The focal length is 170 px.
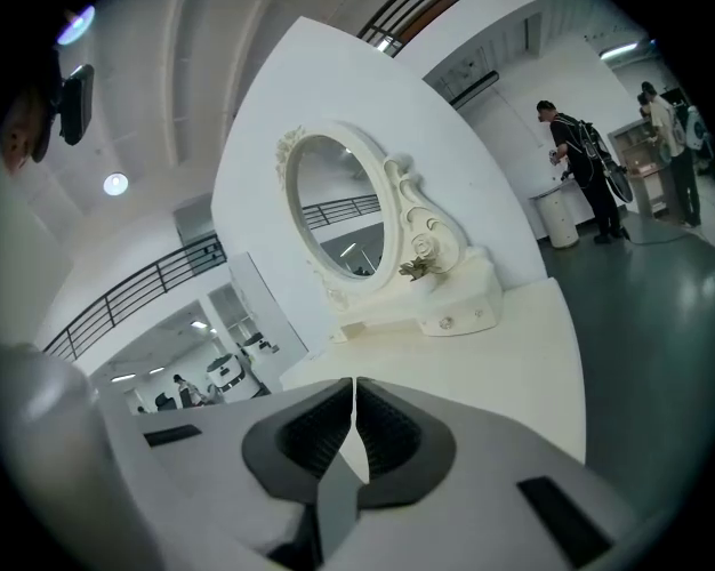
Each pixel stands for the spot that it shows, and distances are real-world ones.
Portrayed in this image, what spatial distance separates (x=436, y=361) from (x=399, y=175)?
419 mm

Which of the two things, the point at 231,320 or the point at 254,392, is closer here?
the point at 254,392

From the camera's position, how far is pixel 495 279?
1.027 ft

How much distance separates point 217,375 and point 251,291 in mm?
1748

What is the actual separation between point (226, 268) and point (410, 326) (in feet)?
13.583

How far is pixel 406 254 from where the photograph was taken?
0.454 metres

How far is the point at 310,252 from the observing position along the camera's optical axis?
769mm

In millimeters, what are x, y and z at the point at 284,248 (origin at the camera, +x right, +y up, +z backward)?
(-458, 237, -1031)

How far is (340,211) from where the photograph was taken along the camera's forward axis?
61.1cm

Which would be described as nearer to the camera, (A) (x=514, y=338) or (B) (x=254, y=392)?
(A) (x=514, y=338)

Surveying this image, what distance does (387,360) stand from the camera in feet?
1.337

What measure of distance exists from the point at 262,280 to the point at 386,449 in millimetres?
2044

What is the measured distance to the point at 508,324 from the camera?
0.810 ft

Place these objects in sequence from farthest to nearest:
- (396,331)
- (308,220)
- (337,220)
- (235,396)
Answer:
(235,396) > (308,220) > (337,220) > (396,331)

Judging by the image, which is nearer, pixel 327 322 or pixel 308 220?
pixel 308 220

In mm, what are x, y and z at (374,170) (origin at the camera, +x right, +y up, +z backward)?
(42, 291, -390)

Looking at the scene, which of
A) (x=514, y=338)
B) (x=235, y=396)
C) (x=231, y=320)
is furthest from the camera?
(x=231, y=320)

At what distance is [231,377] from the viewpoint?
2202mm

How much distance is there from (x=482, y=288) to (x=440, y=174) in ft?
0.900

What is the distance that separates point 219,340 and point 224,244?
1984 millimetres

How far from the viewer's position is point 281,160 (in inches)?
23.11

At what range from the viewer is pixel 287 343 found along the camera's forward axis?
69.08 inches

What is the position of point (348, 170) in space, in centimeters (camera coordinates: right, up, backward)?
(-2.7, 37.2, -50.0)
